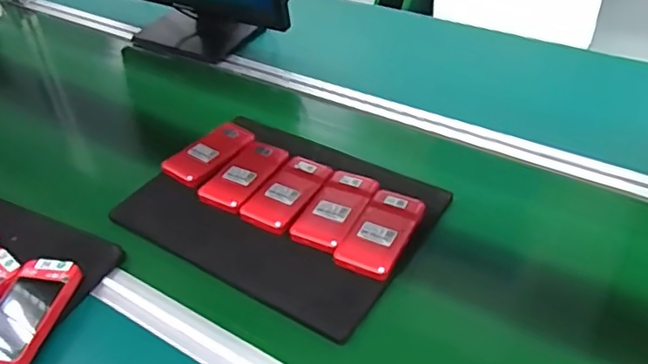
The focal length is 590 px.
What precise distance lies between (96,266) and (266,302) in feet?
0.635

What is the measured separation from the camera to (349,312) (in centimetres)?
58.9

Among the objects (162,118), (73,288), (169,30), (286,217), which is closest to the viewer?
(73,288)

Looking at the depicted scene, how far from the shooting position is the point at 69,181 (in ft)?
4.878

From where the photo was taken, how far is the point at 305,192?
0.714 m

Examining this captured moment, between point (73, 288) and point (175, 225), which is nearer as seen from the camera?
point (73, 288)

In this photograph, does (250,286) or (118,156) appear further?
(118,156)

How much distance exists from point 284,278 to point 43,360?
25.3 centimetres

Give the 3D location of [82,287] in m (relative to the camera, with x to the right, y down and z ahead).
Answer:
(-0.259, 0.113, 0.628)

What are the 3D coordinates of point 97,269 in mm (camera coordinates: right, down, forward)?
(-251, 97, 648)

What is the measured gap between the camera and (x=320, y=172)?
29.03 inches

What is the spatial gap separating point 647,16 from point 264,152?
192.0 cm

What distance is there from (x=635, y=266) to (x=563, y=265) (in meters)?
1.755

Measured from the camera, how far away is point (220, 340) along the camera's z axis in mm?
649

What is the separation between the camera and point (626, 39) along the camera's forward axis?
2226mm

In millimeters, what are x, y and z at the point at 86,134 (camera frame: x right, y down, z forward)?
(-589, -118, 1453)

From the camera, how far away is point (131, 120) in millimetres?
1392

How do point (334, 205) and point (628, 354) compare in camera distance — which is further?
point (628, 354)

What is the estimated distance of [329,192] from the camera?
2.326ft

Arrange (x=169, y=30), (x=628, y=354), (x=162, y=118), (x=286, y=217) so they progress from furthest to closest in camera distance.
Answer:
(x=162, y=118), (x=169, y=30), (x=628, y=354), (x=286, y=217)

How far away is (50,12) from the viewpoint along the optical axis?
1.428 metres

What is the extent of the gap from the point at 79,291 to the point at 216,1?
0.620 metres
